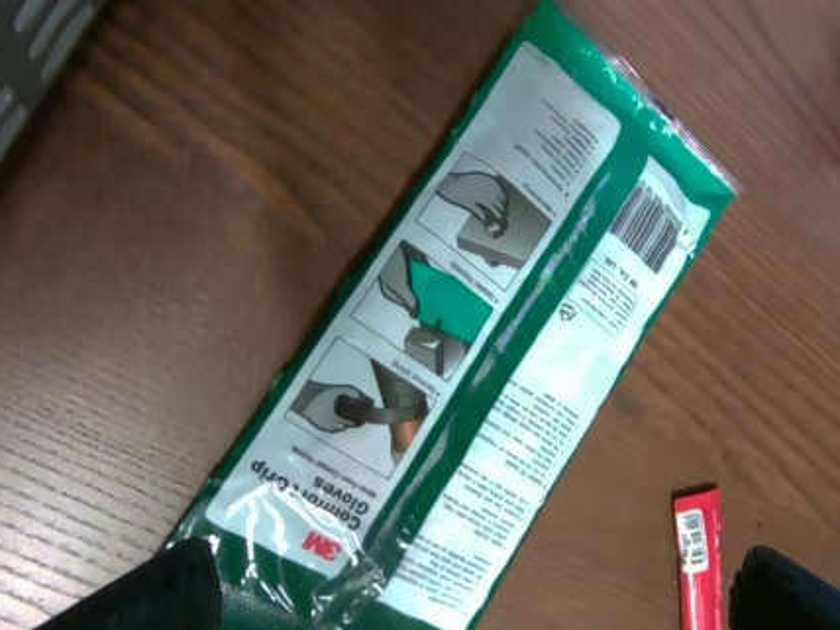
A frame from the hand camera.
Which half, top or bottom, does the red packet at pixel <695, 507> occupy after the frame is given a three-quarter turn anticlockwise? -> bottom
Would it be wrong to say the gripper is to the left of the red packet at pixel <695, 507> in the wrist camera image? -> no
